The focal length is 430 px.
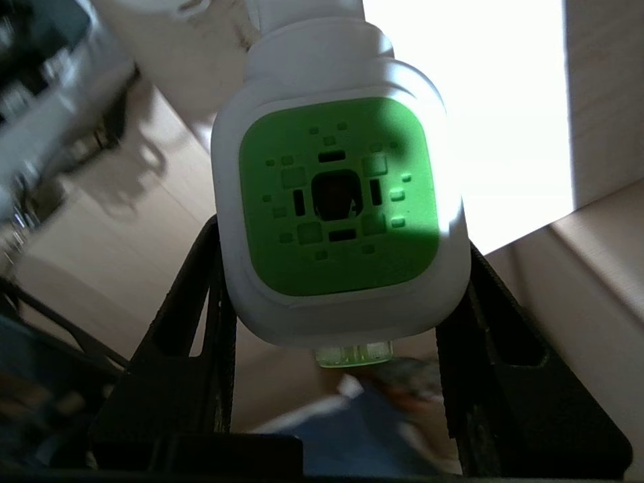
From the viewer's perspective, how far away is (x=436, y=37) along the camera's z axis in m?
0.233

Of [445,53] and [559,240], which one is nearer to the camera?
[445,53]

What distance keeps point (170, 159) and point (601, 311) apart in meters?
1.019

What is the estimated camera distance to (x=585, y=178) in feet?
1.114

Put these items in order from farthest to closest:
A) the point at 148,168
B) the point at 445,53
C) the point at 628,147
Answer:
1. the point at 148,168
2. the point at 628,147
3. the point at 445,53

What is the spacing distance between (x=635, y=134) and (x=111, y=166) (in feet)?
3.535

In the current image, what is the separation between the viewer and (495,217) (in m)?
0.337

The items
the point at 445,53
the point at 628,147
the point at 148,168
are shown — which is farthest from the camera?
the point at 148,168

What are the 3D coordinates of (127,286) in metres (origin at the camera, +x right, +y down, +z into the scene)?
(-0.632, 0.147, 1.359)

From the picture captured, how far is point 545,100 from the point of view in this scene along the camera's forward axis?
11.04 inches

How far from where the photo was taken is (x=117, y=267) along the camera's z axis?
1.300 metres

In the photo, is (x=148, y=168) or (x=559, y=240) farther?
(x=148, y=168)

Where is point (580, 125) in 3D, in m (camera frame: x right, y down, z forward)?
(0.175, -0.079, 0.304)

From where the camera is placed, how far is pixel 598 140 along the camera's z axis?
12.55 inches

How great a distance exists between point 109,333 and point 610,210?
1.531 metres

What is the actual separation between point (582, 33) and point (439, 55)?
8.9 centimetres

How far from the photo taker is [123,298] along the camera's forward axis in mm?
1391

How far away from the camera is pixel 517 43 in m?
0.248

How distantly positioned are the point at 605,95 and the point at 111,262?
1.305 meters

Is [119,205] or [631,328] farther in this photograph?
[119,205]

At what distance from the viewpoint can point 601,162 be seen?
13.16 inches

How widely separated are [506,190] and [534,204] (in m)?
0.035

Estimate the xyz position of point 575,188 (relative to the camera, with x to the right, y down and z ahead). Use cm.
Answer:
(19.4, -4.0, 34.3)
